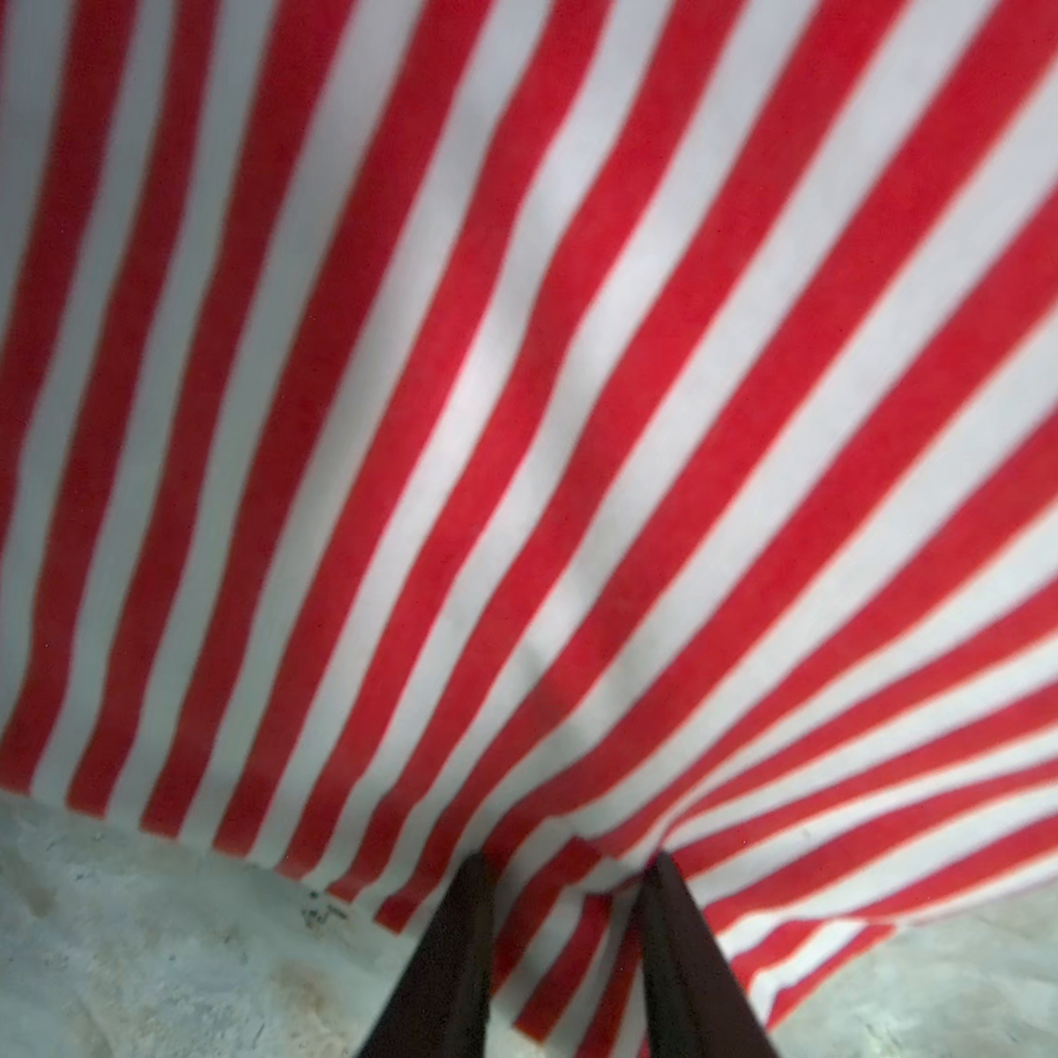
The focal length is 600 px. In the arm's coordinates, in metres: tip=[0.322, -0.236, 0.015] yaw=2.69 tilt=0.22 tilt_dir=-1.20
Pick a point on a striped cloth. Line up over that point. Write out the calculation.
Striped cloth: pixel (746, 292)
Going straight down, the gripper lands at: (550, 885)
Gap right in the image ≈ 0.021 m
Gap up in the image ≈ 0.081 m
Image right, in the arm's axes = (cos(yaw), sin(yaw)) = (cos(2.69), sin(2.69)) = (-0.900, 0.436)
Image up, in the arm's axes = (-sin(yaw), cos(yaw)) = (-0.436, -0.900)
Move = gap right × image right + gap up × image up = 0.021 × (-0.900, 0.436) + 0.081 × (-0.436, -0.900) = (-0.054, -0.064) m
Target = tip + move = (0.322, -0.236) + (-0.054, -0.064) = (0.268, -0.300) m
Distance to move = √((-0.054)² + (-0.064)²) = 0.084 m
Lined up before moving (within 0.02 m)? 0.084 ≥ 0.02, so no
